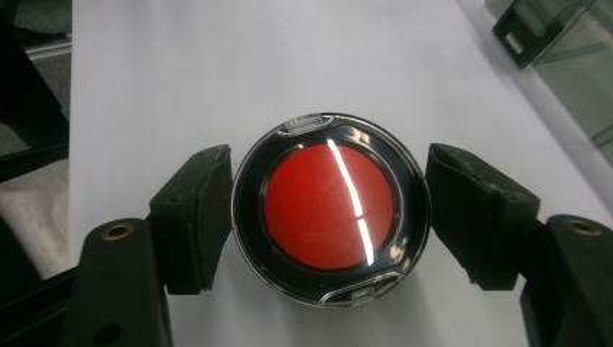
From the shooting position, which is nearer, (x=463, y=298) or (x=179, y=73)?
(x=463, y=298)

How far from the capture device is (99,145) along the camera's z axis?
5.45 inches

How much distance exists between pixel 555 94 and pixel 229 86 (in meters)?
0.156

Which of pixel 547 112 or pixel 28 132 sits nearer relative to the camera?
pixel 547 112

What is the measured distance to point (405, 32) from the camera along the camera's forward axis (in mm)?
168

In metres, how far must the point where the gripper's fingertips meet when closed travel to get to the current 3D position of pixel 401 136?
0.049

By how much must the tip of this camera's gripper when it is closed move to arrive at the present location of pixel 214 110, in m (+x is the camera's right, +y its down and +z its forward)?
(-0.051, -0.036, 0.034)

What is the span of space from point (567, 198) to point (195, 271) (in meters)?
0.145

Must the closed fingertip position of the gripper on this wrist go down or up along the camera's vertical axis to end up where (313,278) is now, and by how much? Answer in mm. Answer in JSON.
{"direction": "down", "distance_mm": 21}

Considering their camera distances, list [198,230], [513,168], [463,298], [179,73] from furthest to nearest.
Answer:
1. [179,73]
2. [513,168]
3. [463,298]
4. [198,230]

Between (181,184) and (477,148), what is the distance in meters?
0.124

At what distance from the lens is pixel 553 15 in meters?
0.132

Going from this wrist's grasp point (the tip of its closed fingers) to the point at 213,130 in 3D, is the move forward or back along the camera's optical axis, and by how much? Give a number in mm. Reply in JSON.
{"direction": "forward", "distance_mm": 29}

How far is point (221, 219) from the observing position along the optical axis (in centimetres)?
8.9

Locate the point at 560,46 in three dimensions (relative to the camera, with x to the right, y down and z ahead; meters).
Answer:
(0.113, -0.056, 0.138)

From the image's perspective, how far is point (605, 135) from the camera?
133 millimetres

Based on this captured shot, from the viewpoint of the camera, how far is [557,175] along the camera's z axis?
0.133 meters

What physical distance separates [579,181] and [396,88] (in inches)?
3.40

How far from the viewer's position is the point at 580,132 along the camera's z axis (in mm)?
142

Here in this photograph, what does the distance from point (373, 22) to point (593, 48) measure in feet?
0.316

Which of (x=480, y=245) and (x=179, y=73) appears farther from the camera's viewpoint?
(x=179, y=73)

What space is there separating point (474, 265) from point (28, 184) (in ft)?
1.013

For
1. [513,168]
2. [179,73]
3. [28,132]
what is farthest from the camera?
[28,132]

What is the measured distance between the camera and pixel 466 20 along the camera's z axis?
0.567ft

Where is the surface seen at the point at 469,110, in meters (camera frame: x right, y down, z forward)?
(0.077, -0.029, 0.147)

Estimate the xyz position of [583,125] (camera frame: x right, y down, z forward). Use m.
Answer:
(0.125, -0.022, 0.140)

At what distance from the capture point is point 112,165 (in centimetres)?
13.4
